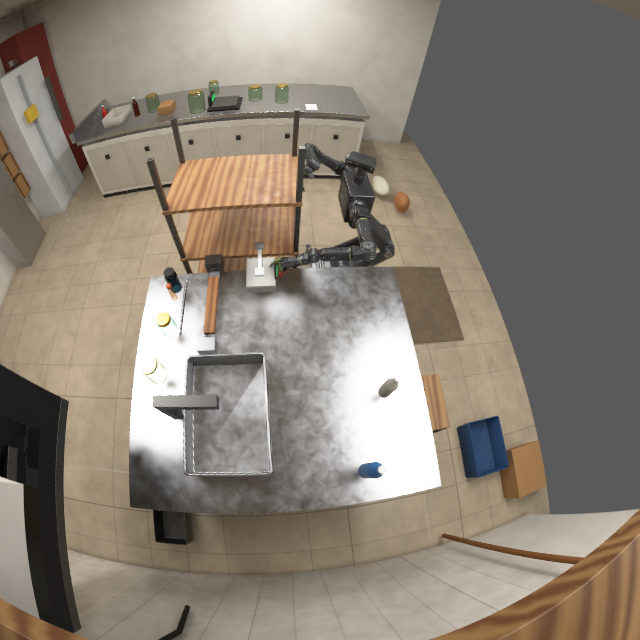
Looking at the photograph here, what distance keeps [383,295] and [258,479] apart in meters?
1.184

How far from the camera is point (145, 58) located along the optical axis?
2.525 meters

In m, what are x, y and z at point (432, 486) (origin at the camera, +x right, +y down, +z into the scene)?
(0.538, 0.796, 1.265)

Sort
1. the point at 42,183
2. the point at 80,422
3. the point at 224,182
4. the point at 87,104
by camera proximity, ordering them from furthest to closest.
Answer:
the point at 87,104 → the point at 42,183 → the point at 80,422 → the point at 224,182

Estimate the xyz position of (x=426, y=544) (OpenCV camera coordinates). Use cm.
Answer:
(80.8, 170.3, 182.0)

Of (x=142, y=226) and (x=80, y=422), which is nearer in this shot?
(x=80, y=422)

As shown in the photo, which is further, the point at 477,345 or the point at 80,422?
the point at 477,345

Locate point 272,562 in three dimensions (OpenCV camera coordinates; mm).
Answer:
(-334, 1706, 1693)

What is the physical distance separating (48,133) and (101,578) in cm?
471.7

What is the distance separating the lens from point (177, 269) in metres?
2.768

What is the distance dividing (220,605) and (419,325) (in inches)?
103.04

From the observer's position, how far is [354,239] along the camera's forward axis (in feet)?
8.195

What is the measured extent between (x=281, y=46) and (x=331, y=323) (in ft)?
12.154

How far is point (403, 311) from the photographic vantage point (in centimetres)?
171.6

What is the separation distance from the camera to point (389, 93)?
353.3 cm

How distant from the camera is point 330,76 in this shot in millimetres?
3271

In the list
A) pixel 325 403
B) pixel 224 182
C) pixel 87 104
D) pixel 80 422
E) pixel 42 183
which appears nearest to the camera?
pixel 325 403

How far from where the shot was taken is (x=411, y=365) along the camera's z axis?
1561mm

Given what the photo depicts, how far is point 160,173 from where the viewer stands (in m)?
3.137

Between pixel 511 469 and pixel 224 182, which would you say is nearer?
pixel 224 182

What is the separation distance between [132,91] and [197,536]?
514.6 cm

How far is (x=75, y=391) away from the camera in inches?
81.77

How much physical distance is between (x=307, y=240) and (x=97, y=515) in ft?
10.464
